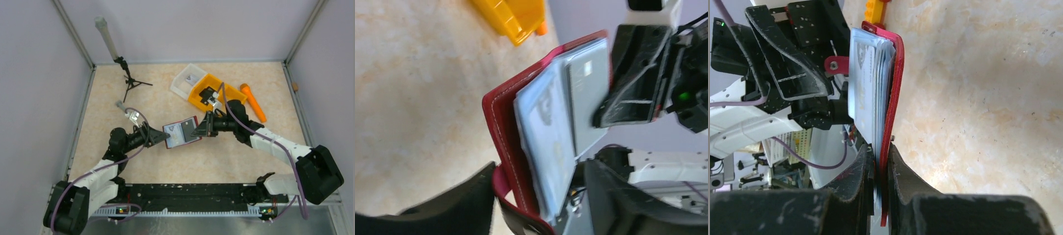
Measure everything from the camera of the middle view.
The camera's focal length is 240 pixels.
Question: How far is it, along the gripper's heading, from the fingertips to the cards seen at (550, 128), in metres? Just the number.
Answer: 0.023

